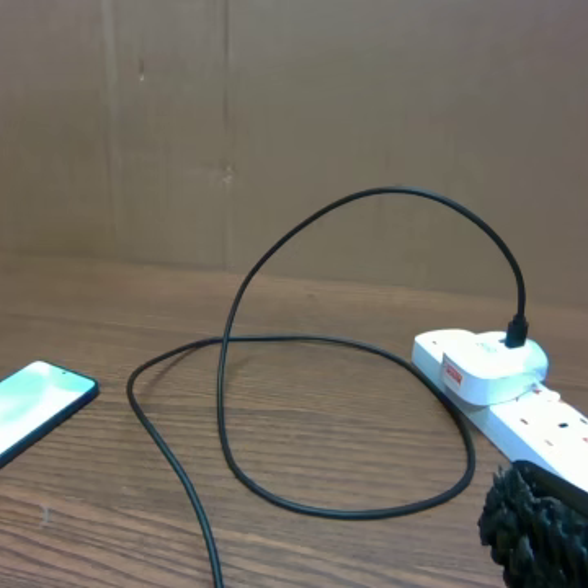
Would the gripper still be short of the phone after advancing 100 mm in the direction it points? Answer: yes
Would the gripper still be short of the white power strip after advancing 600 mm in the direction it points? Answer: no
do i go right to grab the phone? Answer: no
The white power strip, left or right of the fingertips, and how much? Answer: right by 169 mm
